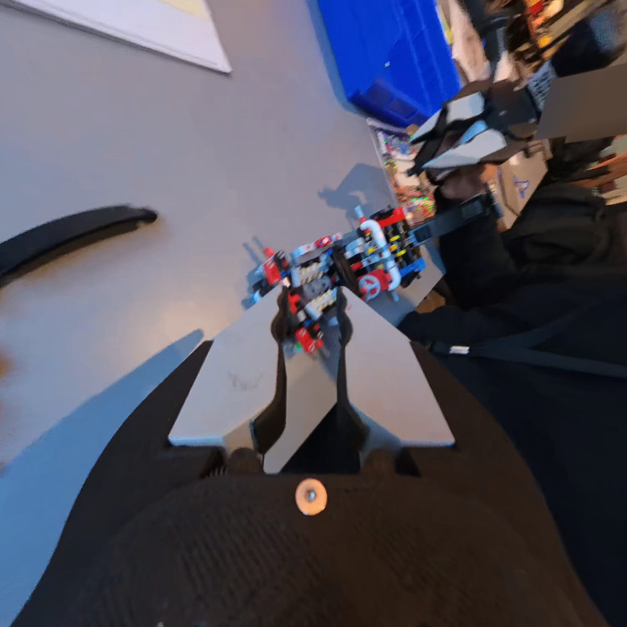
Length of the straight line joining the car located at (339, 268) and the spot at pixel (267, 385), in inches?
7.1 in

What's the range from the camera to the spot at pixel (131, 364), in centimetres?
17.2 cm

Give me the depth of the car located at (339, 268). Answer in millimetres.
242 mm

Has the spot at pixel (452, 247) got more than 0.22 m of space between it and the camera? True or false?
true

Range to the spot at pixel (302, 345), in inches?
9.3 in

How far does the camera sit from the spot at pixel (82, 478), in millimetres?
147 mm

